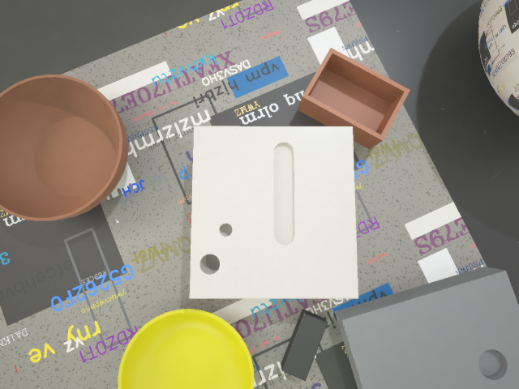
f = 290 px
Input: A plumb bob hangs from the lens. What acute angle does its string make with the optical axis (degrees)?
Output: 6
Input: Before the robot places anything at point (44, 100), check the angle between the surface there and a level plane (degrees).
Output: 57
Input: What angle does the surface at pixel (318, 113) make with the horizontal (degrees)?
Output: 90
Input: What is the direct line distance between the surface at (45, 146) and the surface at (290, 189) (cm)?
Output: 26
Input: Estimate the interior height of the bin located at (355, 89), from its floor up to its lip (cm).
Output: 3
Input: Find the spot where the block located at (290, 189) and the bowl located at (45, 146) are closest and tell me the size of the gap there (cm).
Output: 7
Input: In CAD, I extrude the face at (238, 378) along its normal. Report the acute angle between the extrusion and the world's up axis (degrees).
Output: 39
